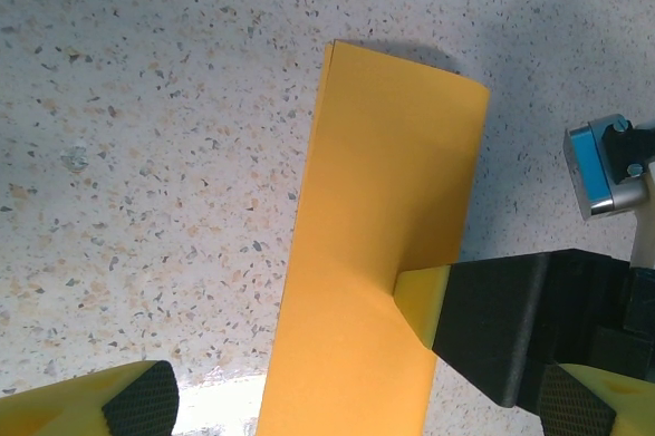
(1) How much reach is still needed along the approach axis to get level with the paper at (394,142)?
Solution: 139 millimeters
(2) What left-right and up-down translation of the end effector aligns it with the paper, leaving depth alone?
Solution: Right 17 millimeters; up 12 millimeters
